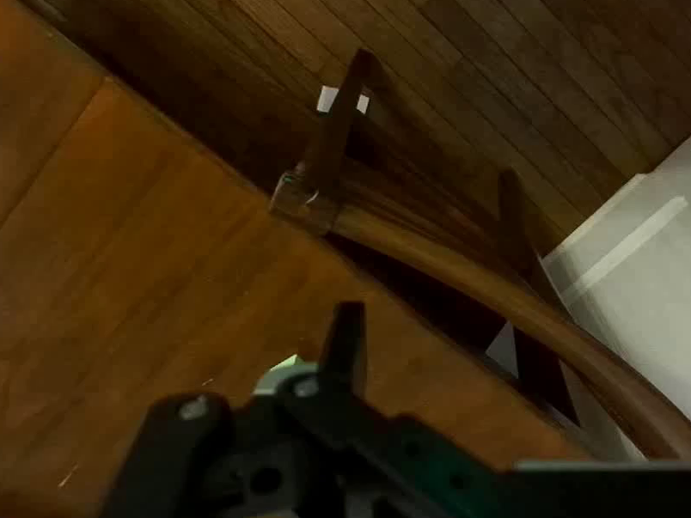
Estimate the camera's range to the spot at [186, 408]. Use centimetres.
It's about 11.0 cm away.

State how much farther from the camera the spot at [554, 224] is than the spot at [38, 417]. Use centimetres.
Close to 85.1 cm.

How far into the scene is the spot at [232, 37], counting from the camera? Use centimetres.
Its depth is about 138.0 cm.

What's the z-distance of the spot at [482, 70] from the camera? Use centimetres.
That's 136.8 cm.

